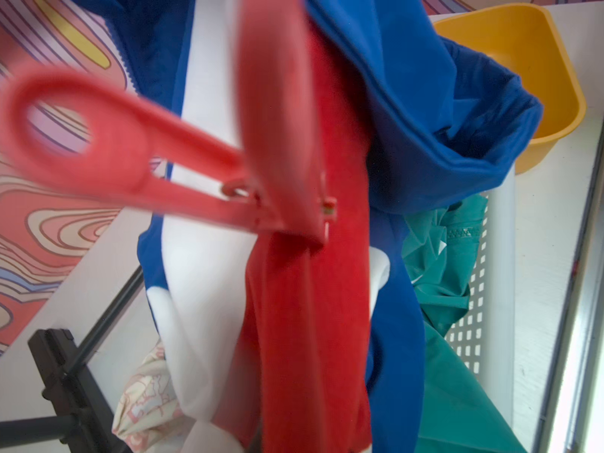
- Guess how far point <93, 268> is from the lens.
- about 48.0 cm
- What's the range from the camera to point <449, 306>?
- about 20.1 cm
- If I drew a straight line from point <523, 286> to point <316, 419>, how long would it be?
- about 29.3 cm
